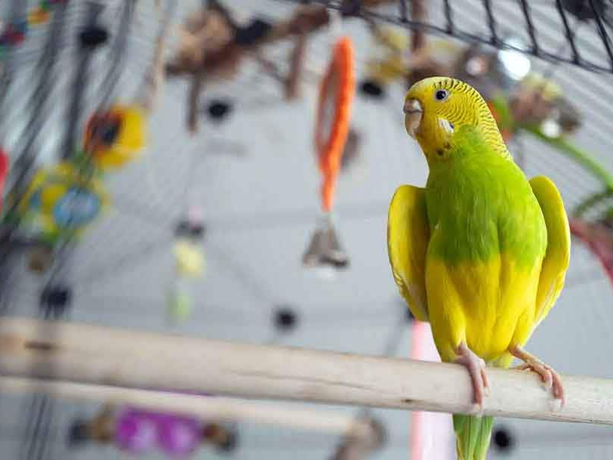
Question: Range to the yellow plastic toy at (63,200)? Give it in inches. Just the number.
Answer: 30.7

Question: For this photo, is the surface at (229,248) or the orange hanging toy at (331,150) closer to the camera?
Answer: orange hanging toy at (331,150)

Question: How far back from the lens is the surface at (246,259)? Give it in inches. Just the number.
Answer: 40.8

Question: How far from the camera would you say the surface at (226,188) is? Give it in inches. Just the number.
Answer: 41.1

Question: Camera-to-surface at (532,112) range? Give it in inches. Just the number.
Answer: 30.0

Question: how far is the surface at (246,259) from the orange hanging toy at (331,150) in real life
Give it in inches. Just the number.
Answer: 14.9

